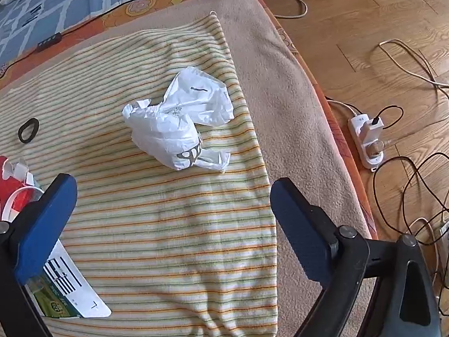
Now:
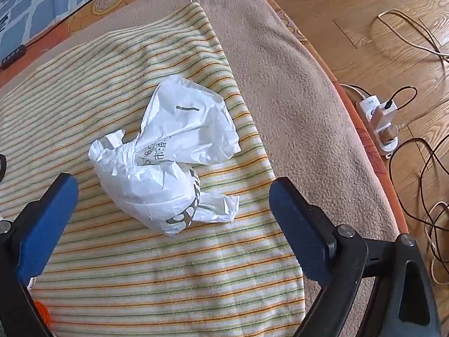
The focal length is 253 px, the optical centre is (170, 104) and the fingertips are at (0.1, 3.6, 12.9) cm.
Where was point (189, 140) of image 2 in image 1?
[198, 108]
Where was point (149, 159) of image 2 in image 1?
[171, 111]
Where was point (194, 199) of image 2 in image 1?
[198, 144]
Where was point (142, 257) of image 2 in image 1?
[150, 200]
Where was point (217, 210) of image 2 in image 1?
[213, 161]
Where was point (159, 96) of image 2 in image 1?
[178, 80]
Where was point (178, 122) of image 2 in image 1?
[191, 97]
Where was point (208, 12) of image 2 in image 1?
[222, 23]
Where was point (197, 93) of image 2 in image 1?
[207, 80]
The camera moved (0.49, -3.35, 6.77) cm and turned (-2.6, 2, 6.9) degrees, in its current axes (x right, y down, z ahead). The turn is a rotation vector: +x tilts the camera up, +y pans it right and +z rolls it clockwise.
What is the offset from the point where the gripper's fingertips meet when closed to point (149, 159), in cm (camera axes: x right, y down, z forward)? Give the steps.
Match in image 1: (171, 111)
Lens distortion: small
Without the rotation = (171, 111) rotated by (2.6, -2, -6.9) degrees = (162, 100)
Shift in y = 100 − 159 = -59 px
Pixels from centre = 100 − 104 = -4 px
Depth = (focal length × move down − pixels from centre × move ahead) / shift = (253 × (-3.35) − (-4) × 6.77) / (-59) = (-847.55 − (-27.08)) / (-59) = -820.47 / (-59) = 13.9 cm
Right of the camera = (x − centre x) × depth / focal length = (149 − 170) × 13.9 / 253 = -1.2 cm
Down from the camera = (y − centre y) × depth / focal length = (159 − 104) × 13.9 / 253 = 3.0 cm
From the fingertips = (right, down, depth) − fingertips = (-1.2, 3.0, 13.9) − (0.1, 3.6, 12.9) = (-1.3, -0.6, 1.0) cm
Between the fingers? maybe
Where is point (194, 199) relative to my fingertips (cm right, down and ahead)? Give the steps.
Match in image 1: (198, 144)
Lens distortion: small
Without the rotation = (198, 144) rotated by (2.6, -2, -6.9) degrees = (193, 129)
Shift in y = 129 − 199 = -70 px
Pixels from centre = 129 − 104 = 25 px
Depth = (focal length × move down − pixels from centre × move ahead) / shift = (253 × (-3.35) − 25 × 6.77) / (-70) = (-847.55 − 169.25) / (-70) = -1016.8 / (-70) = 14.5 cm
Right of the camera ≈ 1.5 cm
Down from the camera ≈ 5.8 cm
From the fingertips = (right, down, depth) − fingertips = (1.5, 5.8, 14.5) − (0.1, 3.6, 12.9) = (1.4, 2.2, 1.6) cm
Between the fingers? no
